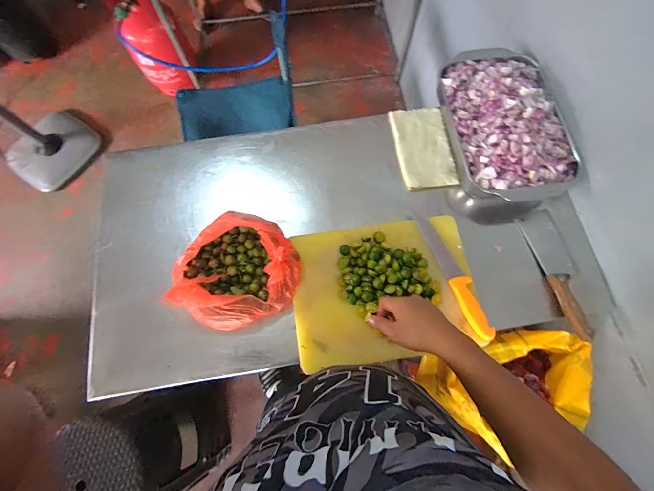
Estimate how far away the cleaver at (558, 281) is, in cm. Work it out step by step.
Opposite edges: (529, 214), (592, 339)
Physical span across the line of sight ≈ 32.1 cm
Span in the image = √((592 - 529)² + (339 - 214)²) = 140 px
Focal length ≈ 310 px
Depth = focal length × physical span / span in the image = 310 × 32.1 / 140 = 71.1 cm
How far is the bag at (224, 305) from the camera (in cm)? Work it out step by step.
Opposite edges: (272, 222), (204, 324)
Physical span across the line of sight ≈ 27.1 cm
Span in the image = √((272 - 204)² + (324 - 222)²) = 123 px
Depth = focal length × physical span / span in the image = 310 × 27.1 / 123 = 68.3 cm
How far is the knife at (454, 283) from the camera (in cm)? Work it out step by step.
Opposite edges: (419, 214), (487, 344)
Physical span across the line of sight ≈ 32.9 cm
Span in the image = √((487 - 419)² + (344 - 214)²) = 147 px
Depth = focal length × physical span / span in the image = 310 × 32.9 / 147 = 69.4 cm
